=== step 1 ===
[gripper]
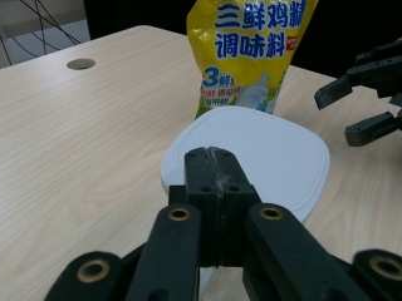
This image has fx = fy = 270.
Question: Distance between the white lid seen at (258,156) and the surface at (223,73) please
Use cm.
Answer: 15.7

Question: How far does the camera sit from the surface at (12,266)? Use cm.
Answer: 19.4

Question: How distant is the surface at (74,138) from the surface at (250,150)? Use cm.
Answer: 25.6

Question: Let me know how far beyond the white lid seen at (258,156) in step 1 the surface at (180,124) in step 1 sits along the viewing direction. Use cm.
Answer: 23.4

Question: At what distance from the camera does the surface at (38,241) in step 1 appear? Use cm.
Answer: 21.1

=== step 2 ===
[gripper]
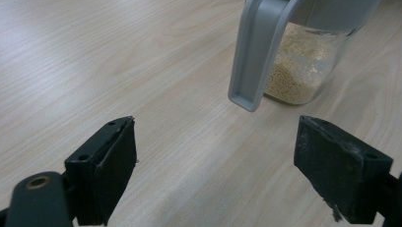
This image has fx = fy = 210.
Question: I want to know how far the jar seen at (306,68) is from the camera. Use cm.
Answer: 14.1

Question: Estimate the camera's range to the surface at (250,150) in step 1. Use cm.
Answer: 12.0

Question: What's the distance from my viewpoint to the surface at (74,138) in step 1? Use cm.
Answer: 31.1

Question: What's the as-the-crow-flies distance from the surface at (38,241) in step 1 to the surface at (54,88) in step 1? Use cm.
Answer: 26.3

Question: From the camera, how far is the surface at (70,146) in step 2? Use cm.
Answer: 15.4

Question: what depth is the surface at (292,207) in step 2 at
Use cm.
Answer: 12.7

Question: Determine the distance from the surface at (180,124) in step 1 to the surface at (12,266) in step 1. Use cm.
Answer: 22.7

